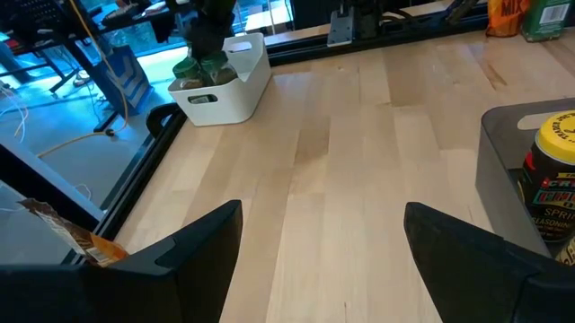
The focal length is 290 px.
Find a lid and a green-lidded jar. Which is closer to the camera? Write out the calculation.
Lid: pixel (555, 135), depth ≈ 19.9 cm
Green-lidded jar: pixel (216, 65), depth ≈ 46.1 cm
Depths: 19.9 < 46.1
Closer to the camera: lid
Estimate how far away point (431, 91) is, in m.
0.44
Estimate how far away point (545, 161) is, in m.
0.21
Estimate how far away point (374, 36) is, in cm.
57.5
